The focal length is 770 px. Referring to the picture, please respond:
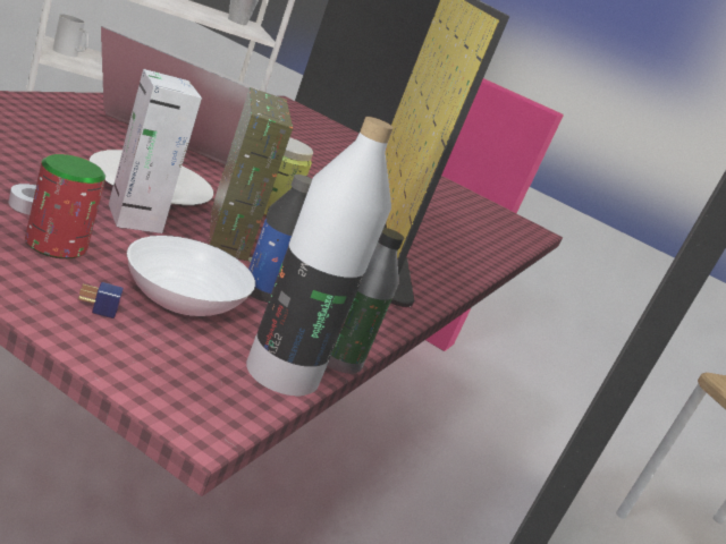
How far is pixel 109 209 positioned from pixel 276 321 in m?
0.420

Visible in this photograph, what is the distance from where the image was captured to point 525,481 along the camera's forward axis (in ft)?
6.742

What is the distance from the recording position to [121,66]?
54.56 inches

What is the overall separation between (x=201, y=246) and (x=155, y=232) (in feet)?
0.410

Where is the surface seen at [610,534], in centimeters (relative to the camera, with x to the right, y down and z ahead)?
(63.6, 67.4, 197.8)

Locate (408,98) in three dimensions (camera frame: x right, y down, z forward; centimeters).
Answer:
(8.0, -30.4, 134.7)

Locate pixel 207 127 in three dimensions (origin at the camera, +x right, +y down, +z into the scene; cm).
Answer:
(-28.8, -26.7, 142.5)

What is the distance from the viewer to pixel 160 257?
3.237 feet

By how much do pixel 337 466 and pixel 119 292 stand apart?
1.075 m

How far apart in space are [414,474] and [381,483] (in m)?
0.115

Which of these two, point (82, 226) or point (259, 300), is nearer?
point (82, 226)

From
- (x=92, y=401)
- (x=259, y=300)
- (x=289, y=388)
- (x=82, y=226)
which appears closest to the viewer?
(x=92, y=401)

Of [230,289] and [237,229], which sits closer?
[230,289]

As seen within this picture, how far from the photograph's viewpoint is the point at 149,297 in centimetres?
91.0

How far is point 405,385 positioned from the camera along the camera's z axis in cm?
227.6

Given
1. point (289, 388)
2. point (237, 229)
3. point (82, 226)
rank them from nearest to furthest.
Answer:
point (289, 388) → point (82, 226) → point (237, 229)

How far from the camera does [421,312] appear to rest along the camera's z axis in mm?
1194

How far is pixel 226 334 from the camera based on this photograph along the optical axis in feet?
3.027

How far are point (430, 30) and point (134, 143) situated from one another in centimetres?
59.3

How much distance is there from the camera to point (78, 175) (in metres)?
0.904

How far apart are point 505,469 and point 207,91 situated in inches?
50.63

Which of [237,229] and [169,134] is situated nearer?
[169,134]

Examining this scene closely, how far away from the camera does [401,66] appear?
7.875 feet
